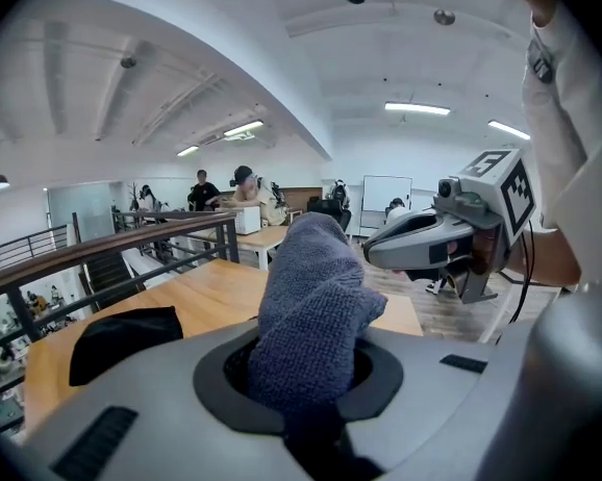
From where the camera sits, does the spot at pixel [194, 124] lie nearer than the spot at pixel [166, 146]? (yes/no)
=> yes
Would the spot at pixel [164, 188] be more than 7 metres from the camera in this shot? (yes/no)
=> no
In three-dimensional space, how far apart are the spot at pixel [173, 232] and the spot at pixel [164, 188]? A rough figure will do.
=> about 5.8 metres
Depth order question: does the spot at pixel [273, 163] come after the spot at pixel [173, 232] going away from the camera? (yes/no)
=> yes
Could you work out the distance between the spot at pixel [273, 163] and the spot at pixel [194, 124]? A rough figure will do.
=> about 2.6 metres
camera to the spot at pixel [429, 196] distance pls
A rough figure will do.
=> about 3.1 metres
